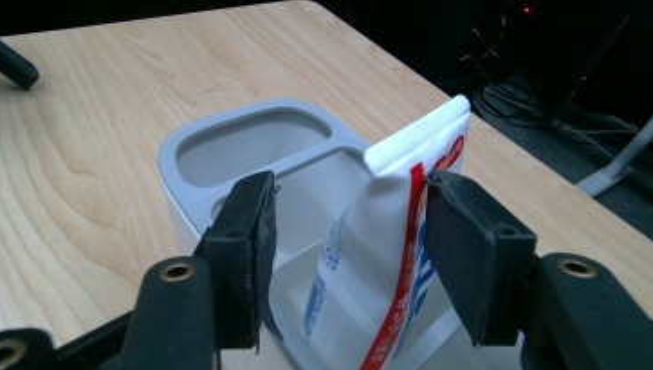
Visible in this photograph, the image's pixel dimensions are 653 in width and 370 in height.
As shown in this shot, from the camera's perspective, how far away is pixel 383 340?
0.356ft

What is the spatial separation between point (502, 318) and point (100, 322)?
0.207 meters

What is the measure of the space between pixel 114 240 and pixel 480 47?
1775mm

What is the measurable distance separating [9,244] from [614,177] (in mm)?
1781

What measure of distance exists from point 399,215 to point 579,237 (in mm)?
286

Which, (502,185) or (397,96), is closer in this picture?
(502,185)

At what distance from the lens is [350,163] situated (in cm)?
18.5

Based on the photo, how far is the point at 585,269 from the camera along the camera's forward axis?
65 mm

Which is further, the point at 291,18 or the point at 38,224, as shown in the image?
the point at 291,18

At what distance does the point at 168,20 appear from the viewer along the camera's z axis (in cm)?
44.0

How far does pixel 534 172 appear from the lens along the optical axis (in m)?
0.364

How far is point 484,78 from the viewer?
181.4cm

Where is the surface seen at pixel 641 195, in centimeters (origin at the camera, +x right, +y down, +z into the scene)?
(127.5, 4.3, 160.6)

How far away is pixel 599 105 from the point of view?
1950 mm

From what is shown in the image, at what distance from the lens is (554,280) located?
0.062 m

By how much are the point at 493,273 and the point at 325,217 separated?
14.4 cm

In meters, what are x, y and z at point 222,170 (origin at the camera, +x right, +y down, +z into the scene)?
(-0.047, -0.007, 0.178)

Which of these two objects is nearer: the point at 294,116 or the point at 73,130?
the point at 294,116

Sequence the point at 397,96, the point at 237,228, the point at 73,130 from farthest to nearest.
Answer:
the point at 397,96
the point at 73,130
the point at 237,228

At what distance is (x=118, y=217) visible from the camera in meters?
0.252

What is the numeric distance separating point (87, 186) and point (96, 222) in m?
0.034

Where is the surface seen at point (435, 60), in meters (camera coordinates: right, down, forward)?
(0.430, -0.492, 1.540)

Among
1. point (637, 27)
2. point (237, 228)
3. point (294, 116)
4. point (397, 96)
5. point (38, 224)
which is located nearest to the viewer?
point (237, 228)
